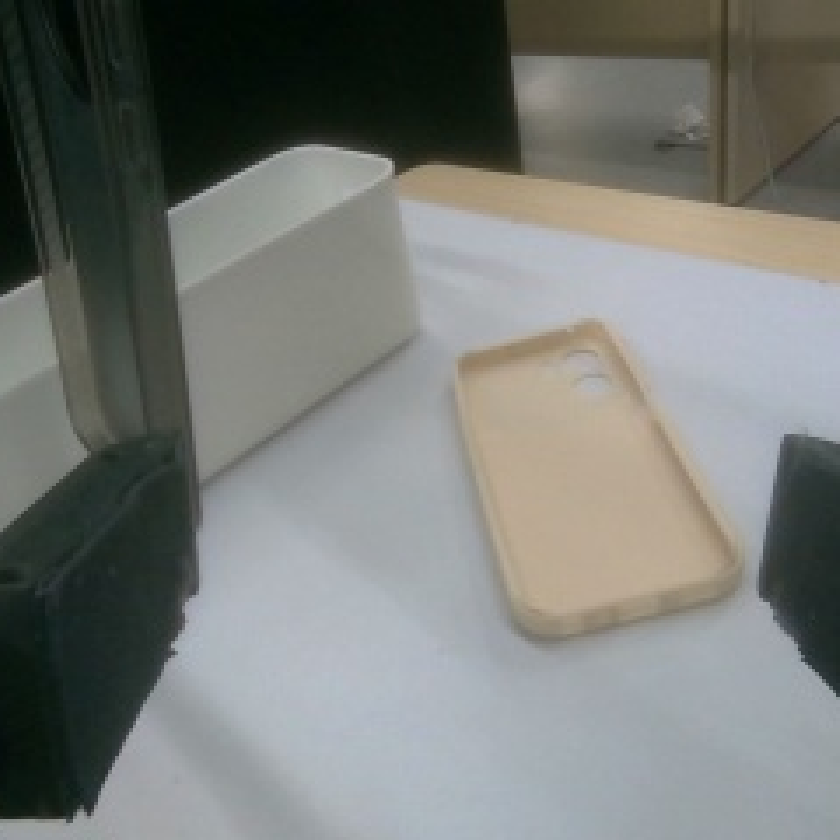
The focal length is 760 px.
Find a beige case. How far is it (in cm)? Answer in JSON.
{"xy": [617, 547], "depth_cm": 28.0}
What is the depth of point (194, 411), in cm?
34.0
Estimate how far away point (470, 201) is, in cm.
59.6
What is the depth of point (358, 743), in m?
0.247
